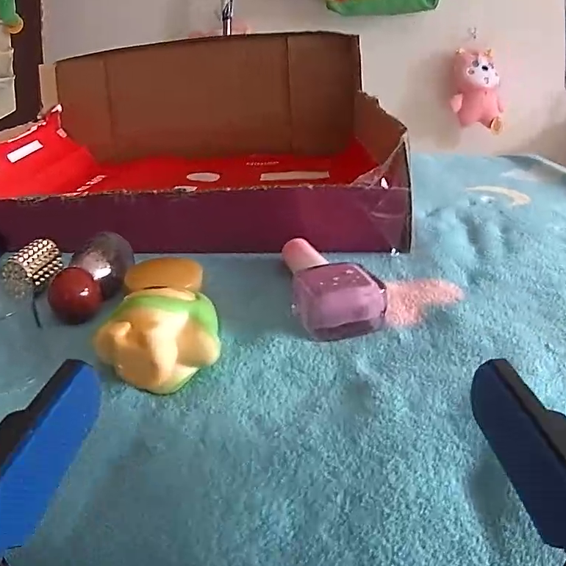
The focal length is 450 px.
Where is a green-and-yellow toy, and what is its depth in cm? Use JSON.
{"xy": [158, 338], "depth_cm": 13.6}
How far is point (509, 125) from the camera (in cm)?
125.5
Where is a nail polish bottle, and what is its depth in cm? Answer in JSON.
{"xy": [340, 301], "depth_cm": 18.0}
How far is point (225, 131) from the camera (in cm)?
49.1
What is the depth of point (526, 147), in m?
1.271
